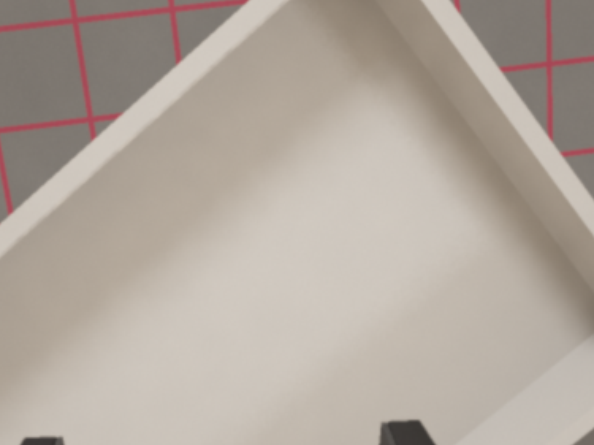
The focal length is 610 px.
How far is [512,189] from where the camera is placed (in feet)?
0.670

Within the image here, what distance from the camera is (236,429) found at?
0.654ft

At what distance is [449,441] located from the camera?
0.214 metres

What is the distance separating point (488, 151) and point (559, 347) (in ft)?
0.234

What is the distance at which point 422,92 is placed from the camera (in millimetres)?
194

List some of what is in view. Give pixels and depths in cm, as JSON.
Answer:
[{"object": "tray", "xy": [260, 315], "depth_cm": 19.5}]

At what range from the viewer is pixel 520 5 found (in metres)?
0.199

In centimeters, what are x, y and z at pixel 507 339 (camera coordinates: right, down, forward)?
(6.9, 3.9, 21.2)

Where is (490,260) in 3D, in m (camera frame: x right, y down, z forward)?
(0.061, 0.012, 0.207)

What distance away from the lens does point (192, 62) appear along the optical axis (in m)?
0.155

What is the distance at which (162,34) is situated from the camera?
0.179m

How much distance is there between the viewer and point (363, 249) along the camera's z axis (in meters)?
0.198
